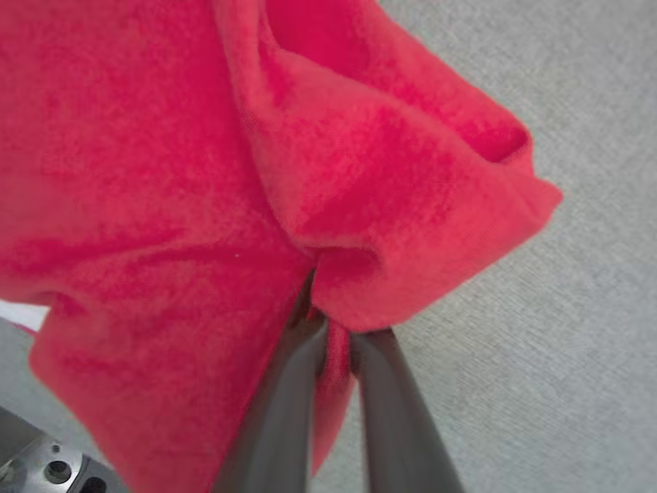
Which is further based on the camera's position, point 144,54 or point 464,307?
point 464,307

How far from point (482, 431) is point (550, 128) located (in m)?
0.132

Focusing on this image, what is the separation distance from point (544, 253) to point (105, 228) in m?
0.170

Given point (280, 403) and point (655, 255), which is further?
point (655, 255)

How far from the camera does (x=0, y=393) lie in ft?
0.448

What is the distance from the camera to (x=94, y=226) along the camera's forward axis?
0.116 metres

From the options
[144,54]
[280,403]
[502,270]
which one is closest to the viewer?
[280,403]

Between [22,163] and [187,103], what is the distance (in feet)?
0.205

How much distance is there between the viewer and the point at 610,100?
5.38 inches

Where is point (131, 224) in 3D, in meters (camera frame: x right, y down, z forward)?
(-0.069, -0.008, 0.117)

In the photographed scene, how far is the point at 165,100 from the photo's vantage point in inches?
4.54

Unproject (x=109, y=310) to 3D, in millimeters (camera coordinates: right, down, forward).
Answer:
(-77, 23, 116)

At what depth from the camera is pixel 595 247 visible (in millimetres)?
142

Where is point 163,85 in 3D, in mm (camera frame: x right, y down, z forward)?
(-57, -56, 115)

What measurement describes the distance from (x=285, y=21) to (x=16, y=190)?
11.1 cm

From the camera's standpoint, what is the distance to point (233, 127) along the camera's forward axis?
115 mm

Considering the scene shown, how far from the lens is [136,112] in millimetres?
115

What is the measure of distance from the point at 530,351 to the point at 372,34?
0.140 meters

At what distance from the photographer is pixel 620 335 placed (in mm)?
148

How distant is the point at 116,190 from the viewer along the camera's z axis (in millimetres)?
116

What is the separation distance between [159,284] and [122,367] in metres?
0.030

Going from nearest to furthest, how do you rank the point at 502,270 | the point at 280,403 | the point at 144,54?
the point at 280,403, the point at 144,54, the point at 502,270

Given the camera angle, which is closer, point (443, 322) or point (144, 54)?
point (144, 54)
